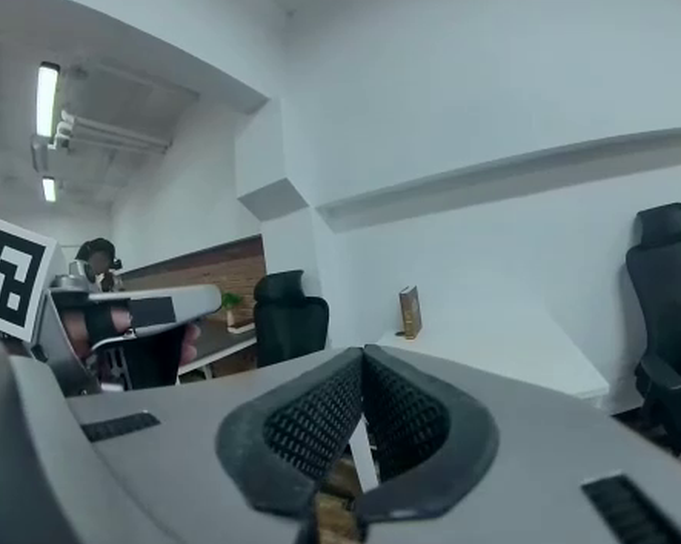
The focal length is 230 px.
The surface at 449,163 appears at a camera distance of 84.3 centimeters.
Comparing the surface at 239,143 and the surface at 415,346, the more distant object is the surface at 239,143.
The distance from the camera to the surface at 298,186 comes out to 113.3 centimeters.
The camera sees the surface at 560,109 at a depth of 56.3 centimeters.
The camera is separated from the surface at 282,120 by 105.1 centimeters.
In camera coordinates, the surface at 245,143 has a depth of 119.3 centimeters.
